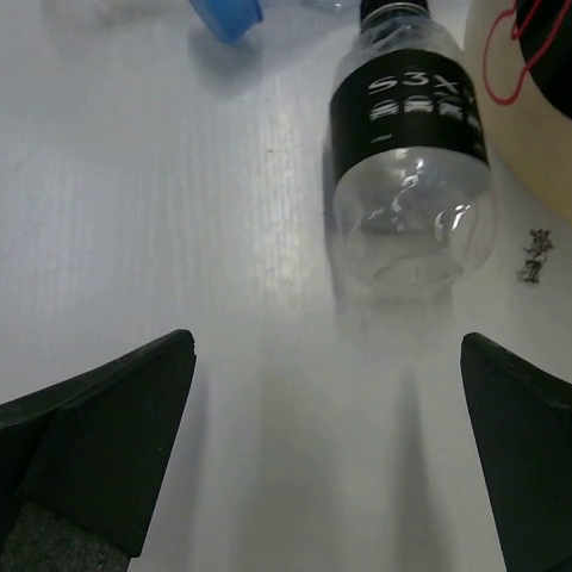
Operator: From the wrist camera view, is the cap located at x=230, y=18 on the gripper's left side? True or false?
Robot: True.
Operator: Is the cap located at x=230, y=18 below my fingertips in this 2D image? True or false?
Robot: False.
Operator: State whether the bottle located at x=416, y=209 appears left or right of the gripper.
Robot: For alignment with the bottle located at x=416, y=209, the direction of travel is right.
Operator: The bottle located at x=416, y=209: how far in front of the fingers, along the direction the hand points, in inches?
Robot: Projected onto the approach axis, the distance from the fingertips to the bottle located at x=416, y=209 comes to 1.7 in.
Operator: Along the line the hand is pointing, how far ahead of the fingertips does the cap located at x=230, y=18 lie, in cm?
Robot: The forward distance from the fingertips along the gripper's axis to the cap located at x=230, y=18 is 12.6 cm.
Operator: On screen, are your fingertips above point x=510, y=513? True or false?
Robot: True.
